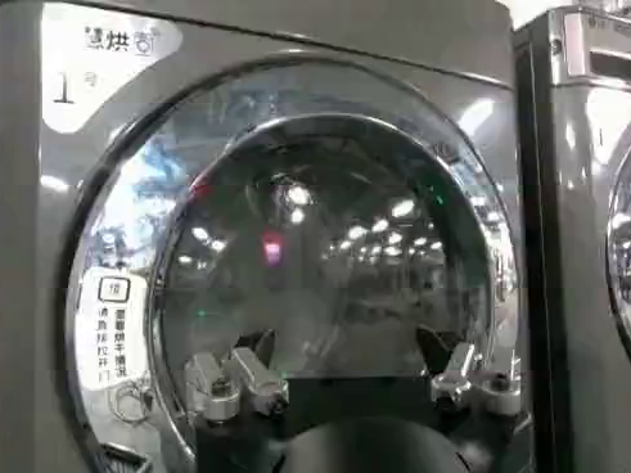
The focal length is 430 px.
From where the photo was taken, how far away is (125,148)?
0.421 metres

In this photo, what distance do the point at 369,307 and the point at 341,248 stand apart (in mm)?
86

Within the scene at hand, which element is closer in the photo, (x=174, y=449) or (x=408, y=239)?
(x=174, y=449)

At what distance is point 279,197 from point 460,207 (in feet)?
0.797

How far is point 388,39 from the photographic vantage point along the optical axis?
1.768 ft

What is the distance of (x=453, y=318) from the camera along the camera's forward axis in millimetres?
588

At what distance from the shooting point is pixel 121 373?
400mm

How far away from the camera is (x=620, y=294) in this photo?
0.681m

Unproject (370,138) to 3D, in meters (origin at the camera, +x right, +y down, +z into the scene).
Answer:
(0.068, -0.121, 0.523)

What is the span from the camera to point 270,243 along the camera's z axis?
0.499 m

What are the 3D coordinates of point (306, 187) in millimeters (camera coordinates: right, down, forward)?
(-11, -60, 517)

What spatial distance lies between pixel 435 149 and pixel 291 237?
218 millimetres

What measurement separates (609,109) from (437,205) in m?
0.369

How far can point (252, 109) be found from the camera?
1.515ft

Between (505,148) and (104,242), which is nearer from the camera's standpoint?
(104,242)

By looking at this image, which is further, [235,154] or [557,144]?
[557,144]

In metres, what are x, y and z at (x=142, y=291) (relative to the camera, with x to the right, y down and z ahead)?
(-0.165, 0.052, 0.410)

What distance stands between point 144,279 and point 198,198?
9.7 centimetres

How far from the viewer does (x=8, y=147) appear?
16.25 inches

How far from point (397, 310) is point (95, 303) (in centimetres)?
35.5

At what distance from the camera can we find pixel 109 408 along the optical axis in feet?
1.295
